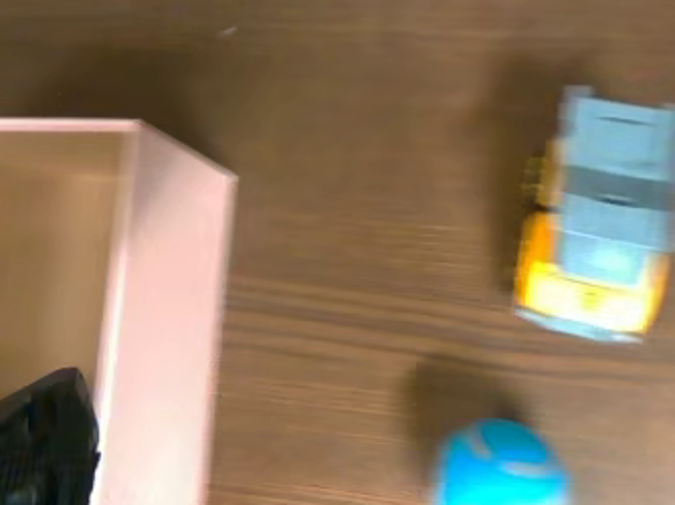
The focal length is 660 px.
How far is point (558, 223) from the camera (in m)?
0.276
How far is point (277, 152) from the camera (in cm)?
36.3
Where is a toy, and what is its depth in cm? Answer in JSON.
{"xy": [599, 245], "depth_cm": 27.2}
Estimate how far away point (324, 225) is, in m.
0.351
